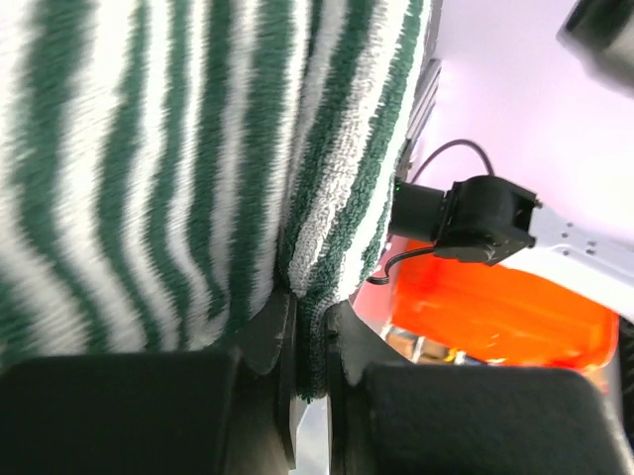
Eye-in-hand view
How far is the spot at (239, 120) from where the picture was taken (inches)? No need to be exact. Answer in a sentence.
The spot at (239, 120) sits 4 inches from the camera.
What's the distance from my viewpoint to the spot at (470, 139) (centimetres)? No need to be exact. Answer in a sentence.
Measured from the camera, the spot at (470, 139) is 70 centimetres away.
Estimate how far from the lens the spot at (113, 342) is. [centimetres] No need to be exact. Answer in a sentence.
The estimated depth of the spot at (113, 342) from the camera is 10 centimetres.
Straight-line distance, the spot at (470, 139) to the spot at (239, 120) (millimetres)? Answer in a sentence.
A string stretched from the spot at (470, 139) to the spot at (239, 120) would measure 673 millimetres.
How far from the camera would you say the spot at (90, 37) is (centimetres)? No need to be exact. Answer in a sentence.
The z-distance from the camera to the spot at (90, 37) is 7 centimetres.
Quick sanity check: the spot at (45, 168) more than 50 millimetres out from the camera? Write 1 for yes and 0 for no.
1
